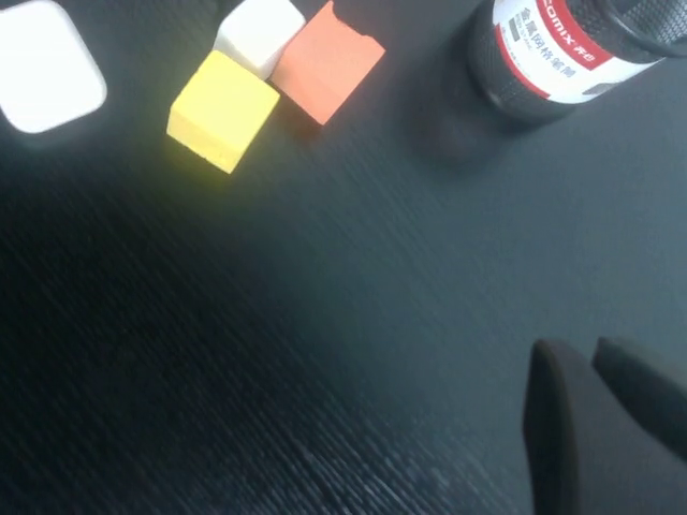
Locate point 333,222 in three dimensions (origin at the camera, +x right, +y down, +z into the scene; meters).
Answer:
(-0.001, -0.021, 0.317)

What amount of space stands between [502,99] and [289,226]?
14.2cm

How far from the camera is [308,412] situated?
0.978ft

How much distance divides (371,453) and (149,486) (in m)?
0.102

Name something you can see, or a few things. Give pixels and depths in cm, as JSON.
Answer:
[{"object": "white rounded-square case", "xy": [43, 64], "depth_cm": 26.9}]

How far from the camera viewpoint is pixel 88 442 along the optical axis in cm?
26.2

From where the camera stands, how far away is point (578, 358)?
10.5cm

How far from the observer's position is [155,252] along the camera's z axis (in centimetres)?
28.2

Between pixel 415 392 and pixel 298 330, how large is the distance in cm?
7.0

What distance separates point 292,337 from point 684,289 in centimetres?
25.8

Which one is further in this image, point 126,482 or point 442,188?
point 442,188

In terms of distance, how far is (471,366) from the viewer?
34.0 cm

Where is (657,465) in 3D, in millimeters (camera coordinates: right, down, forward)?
(37, 23, 75)

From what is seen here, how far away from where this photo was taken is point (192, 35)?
0.307 m

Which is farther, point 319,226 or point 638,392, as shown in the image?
point 319,226

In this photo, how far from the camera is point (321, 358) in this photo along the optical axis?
0.998ft

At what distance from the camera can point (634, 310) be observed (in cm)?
38.6
